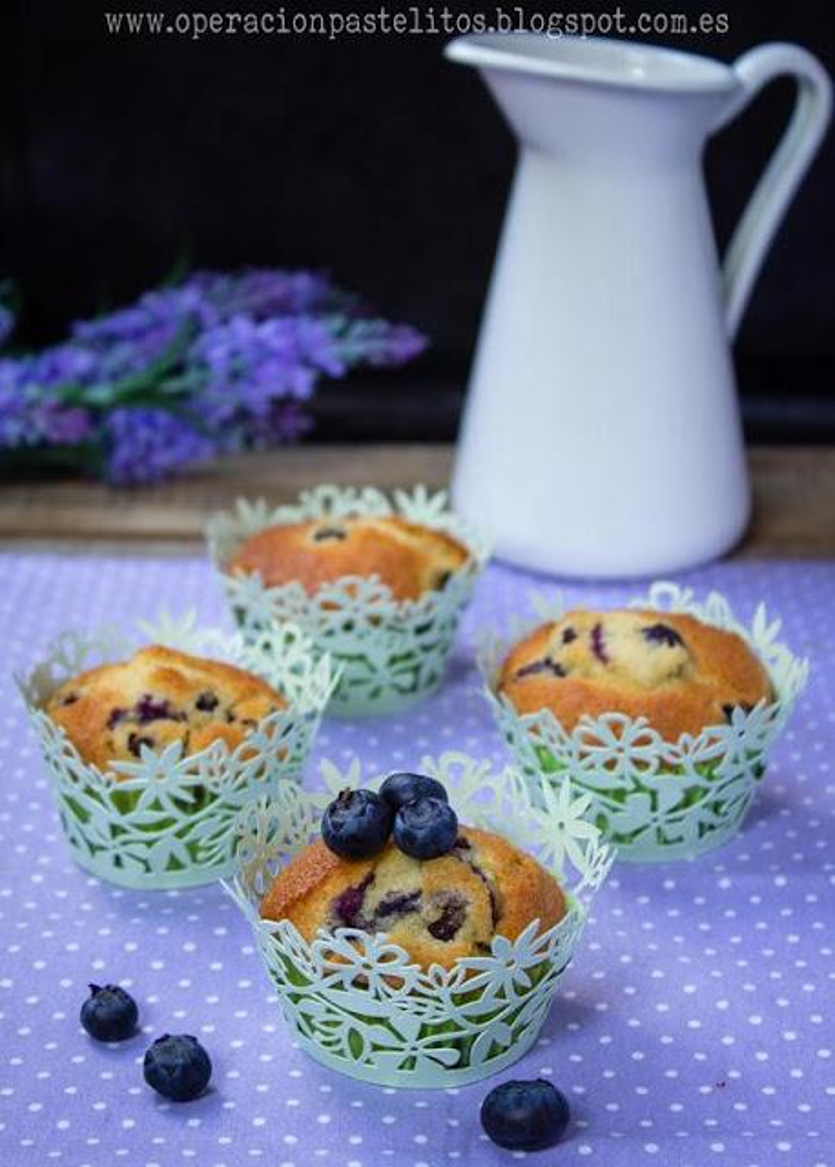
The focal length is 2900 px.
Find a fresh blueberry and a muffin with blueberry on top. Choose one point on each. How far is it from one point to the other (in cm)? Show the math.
Fresh blueberry: at (525, 1115), depth ≈ 58.8 cm
Muffin with blueberry on top: at (414, 877), depth ≈ 61.0 cm
Offset in the image plane ≈ 5.1 cm
Depth offset = 61.0 − 58.8 = 2.2 cm
Straight-line distance = √(offset in the image plane² + depth offset²) = √(5.1² + 2.2²) = 5.6 cm
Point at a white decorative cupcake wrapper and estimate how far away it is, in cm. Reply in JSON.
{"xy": [381, 980], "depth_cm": 59.5}
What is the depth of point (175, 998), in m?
0.642
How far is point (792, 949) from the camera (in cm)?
65.7
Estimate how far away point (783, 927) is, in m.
0.666
